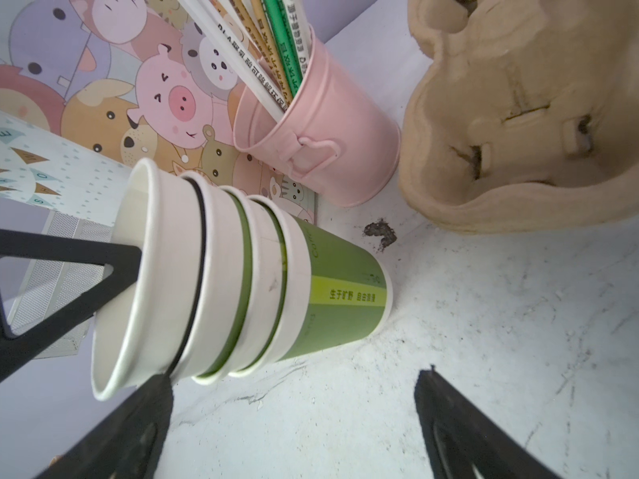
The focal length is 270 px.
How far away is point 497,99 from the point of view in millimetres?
169

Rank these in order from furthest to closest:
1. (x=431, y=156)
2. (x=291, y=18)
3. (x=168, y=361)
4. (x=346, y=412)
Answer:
(x=346, y=412)
(x=431, y=156)
(x=291, y=18)
(x=168, y=361)

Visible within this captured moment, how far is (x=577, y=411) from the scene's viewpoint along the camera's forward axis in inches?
5.52

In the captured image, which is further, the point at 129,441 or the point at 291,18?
the point at 291,18

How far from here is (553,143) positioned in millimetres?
156

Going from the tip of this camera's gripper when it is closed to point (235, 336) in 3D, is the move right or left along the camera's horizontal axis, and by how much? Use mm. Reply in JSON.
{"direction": "left", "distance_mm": 21}

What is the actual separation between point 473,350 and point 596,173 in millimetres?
104

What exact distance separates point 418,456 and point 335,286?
0.120 meters

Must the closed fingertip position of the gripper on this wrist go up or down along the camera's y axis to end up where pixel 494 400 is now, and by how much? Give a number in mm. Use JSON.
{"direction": "down", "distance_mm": 34}

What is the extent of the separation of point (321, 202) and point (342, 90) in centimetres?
12.6

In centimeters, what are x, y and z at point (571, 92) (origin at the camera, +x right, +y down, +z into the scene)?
(13.0, -7.2, 15.4)

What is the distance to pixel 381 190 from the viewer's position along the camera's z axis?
0.807 ft

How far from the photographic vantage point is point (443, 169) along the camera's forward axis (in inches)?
6.52

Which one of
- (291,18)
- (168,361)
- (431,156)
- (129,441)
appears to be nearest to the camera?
(129,441)

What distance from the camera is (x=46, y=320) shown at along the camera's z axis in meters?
0.105

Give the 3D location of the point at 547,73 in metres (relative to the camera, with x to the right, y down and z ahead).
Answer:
(0.117, -0.081, 0.151)

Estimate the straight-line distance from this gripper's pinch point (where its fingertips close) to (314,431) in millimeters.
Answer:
167

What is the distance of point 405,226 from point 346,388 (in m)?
0.128

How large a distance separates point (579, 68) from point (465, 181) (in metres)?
0.067

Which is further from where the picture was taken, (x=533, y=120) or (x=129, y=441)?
(x=533, y=120)

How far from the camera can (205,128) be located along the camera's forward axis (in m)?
0.198

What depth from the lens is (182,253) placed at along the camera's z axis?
0.278 ft

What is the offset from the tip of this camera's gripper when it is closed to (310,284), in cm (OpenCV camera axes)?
(0.6, -2.9, 3.0)

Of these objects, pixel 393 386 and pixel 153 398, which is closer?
pixel 153 398

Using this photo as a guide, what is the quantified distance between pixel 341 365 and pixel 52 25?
0.921 ft

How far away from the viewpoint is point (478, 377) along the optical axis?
0.167 metres

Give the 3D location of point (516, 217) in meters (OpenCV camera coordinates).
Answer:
(0.083, -0.009, 0.124)
